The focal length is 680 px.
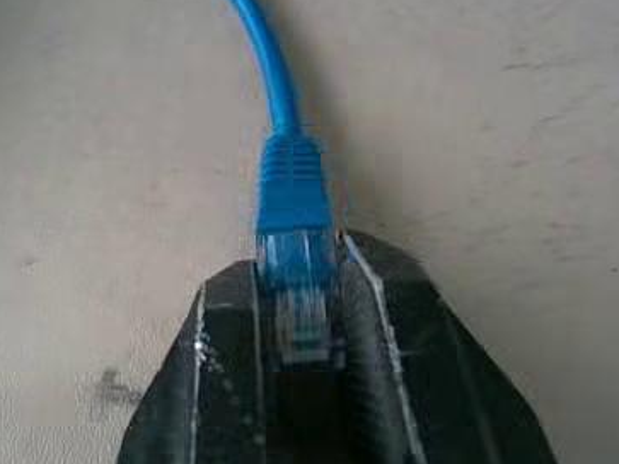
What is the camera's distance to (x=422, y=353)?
0.226 feet

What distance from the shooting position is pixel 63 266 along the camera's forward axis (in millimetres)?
109

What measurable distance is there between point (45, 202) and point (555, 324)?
8.6 cm

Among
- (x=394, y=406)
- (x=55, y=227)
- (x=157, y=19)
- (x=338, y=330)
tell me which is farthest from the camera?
(x=157, y=19)

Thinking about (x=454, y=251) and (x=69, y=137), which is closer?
(x=454, y=251)

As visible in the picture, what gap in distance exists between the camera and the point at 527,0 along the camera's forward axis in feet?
0.463

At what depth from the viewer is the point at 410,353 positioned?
6.9 centimetres

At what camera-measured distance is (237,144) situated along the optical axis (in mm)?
122

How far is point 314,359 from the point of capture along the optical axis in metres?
0.086

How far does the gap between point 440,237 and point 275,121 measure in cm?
3.6

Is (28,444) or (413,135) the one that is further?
(413,135)

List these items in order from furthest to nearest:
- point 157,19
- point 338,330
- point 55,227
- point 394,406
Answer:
1. point 157,19
2. point 55,227
3. point 338,330
4. point 394,406

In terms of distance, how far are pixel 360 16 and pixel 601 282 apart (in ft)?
0.237

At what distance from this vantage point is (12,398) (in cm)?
9.6

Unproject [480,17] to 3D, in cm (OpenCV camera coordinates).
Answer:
(3.4, -4.3, 13.9)

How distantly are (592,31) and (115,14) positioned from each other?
99mm

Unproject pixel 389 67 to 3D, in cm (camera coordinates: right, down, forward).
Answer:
(1.5, -3.2, 13.2)

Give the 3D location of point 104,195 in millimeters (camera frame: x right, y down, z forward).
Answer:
(-36, -7, 117)

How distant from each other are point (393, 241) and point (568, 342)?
29 millimetres

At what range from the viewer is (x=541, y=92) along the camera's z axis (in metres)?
0.126

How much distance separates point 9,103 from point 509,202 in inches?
3.88

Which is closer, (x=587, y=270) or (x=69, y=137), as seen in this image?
(x=587, y=270)

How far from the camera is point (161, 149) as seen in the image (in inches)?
4.83
